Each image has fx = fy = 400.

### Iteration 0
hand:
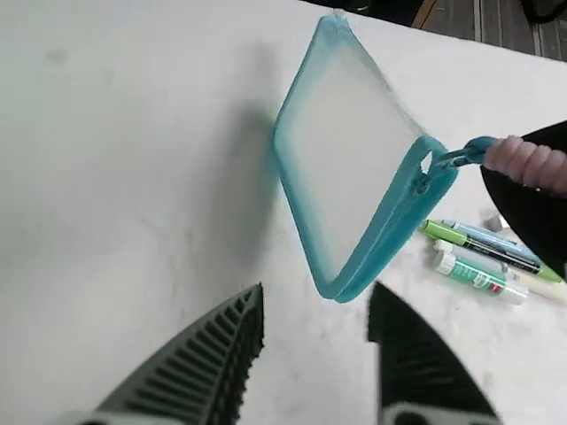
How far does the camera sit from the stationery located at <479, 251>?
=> 370 mm

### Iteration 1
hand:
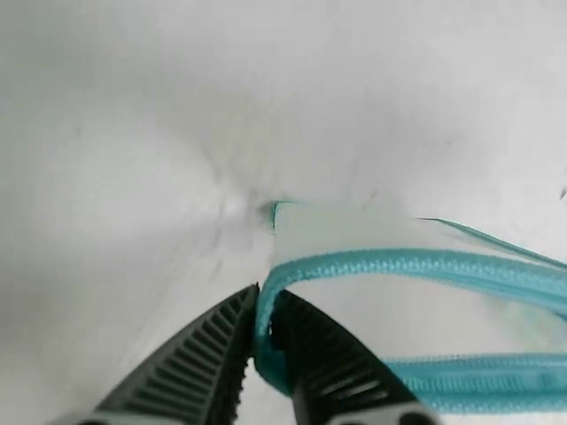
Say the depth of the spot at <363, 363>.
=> 95 mm
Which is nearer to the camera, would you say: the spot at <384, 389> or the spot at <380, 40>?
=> the spot at <384, 389>

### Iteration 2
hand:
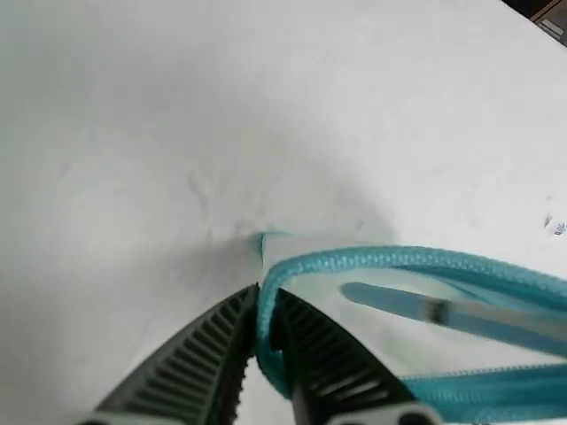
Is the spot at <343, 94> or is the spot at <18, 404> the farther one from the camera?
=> the spot at <343, 94>

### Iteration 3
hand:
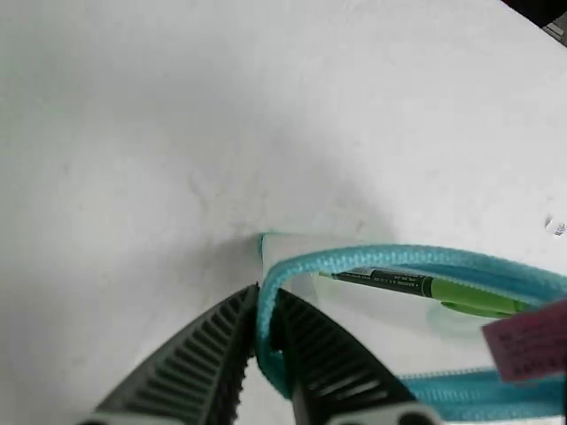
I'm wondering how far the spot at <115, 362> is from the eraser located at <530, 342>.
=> 261 mm
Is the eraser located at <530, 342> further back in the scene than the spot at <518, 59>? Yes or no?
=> no

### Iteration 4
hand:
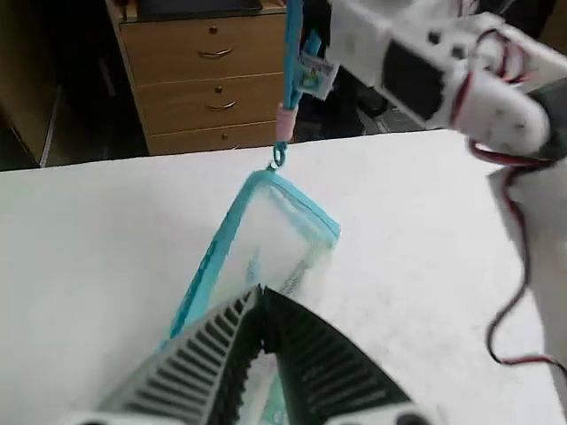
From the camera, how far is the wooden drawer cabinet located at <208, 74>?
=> 1089 mm
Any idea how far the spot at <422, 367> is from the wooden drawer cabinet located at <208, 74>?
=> 952 mm

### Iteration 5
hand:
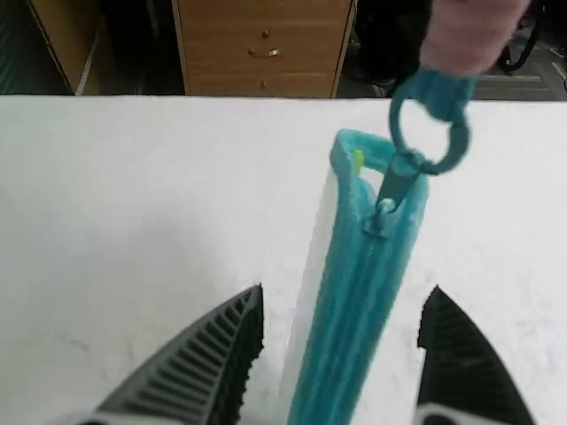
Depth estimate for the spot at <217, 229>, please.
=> 377 mm
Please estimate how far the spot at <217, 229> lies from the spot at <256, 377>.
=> 137 mm
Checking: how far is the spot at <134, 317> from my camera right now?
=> 325 mm
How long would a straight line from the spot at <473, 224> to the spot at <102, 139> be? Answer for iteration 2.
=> 297 mm
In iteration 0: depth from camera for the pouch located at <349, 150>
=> 259 mm
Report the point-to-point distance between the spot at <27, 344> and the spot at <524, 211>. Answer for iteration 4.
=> 392 mm
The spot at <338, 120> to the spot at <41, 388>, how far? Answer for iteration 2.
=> 286 mm
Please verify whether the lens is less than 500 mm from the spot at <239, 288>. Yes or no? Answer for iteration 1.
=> yes
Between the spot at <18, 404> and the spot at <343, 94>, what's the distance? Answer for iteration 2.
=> 321 mm
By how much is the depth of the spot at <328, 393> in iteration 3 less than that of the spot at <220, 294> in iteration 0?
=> 245 mm
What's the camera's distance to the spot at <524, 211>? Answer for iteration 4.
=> 171 mm
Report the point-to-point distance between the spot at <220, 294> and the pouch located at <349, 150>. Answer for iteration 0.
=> 160 mm
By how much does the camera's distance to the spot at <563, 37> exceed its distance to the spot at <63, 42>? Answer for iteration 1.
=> 54 mm
